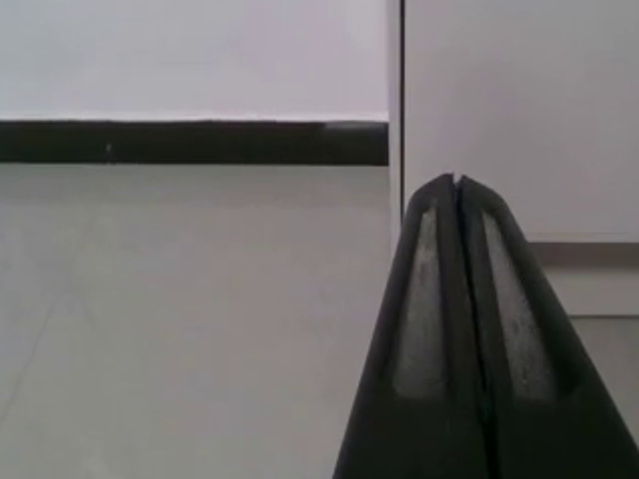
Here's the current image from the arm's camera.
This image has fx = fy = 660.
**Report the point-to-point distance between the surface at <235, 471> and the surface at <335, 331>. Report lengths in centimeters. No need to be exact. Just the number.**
17

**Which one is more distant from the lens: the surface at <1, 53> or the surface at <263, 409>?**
surface at <1, 53>

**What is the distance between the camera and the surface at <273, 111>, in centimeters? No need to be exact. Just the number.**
79

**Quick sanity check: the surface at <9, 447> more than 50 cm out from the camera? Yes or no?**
yes

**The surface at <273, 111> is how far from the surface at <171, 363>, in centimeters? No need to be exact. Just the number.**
31

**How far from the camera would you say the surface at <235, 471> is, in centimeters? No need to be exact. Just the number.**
60

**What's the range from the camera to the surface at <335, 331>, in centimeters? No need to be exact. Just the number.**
68

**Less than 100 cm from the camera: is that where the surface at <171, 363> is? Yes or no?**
yes

